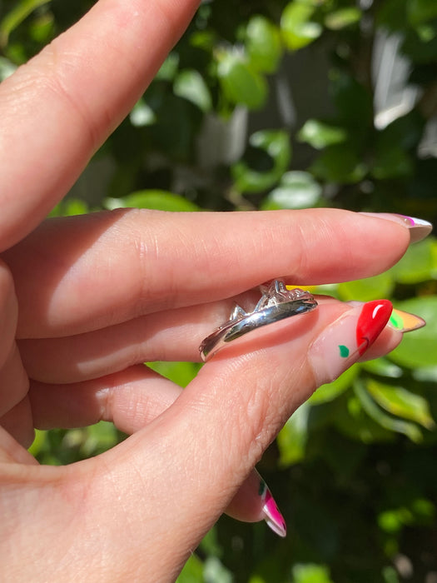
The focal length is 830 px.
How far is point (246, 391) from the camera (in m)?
0.132
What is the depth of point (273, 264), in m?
0.150
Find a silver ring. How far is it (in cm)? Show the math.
Pixel: (260, 316)
Edge pixels: (199, 348), (307, 291)
Size in the image = √((307 − 199)² + (348 − 291)²) = 122 px
Physical size ≈ 2.0 cm
Distance from the camera = focal length × physical size / size in the image = 830 × 2.0 / 122 = 13.6 cm
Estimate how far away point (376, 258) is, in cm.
15.0
